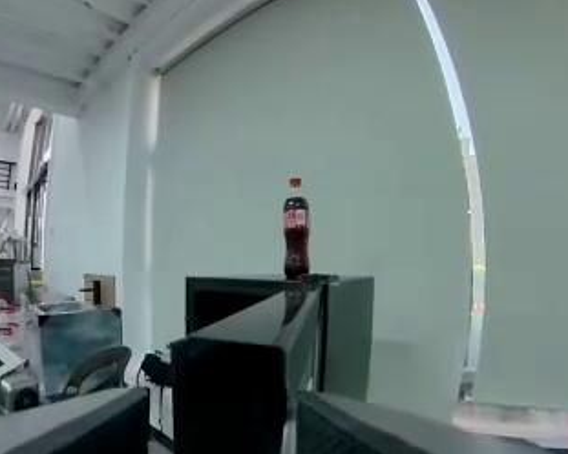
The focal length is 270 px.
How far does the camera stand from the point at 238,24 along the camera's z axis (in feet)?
4.894

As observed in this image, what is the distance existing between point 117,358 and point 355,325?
1.193 meters

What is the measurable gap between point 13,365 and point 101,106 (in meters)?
2.615

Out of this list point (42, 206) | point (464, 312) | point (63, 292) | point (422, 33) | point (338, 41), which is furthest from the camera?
point (42, 206)

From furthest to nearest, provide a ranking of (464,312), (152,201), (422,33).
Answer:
(152,201), (422,33), (464,312)

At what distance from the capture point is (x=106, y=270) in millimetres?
1640

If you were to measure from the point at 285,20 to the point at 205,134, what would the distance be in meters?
0.759

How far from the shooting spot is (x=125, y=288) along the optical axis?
1.515 metres

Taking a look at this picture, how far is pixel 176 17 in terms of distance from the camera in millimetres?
1516

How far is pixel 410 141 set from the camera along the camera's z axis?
39.27 inches

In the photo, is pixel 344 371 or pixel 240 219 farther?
pixel 240 219

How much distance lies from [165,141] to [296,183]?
1.411 meters

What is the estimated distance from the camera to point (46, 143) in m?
4.200

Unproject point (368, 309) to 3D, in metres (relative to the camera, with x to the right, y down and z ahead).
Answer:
(0.229, 0.214, 0.723)

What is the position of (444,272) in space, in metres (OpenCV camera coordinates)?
(0.549, 0.142, 0.900)

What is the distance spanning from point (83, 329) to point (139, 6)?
2.268m

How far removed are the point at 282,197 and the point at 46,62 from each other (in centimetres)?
256.4

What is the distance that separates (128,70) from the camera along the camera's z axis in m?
1.777

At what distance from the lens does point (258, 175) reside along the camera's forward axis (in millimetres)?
1318

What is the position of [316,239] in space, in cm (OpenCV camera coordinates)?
(13.5, 5.1, 114.1)

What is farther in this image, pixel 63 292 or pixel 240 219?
pixel 63 292

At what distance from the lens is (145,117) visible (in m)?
1.782
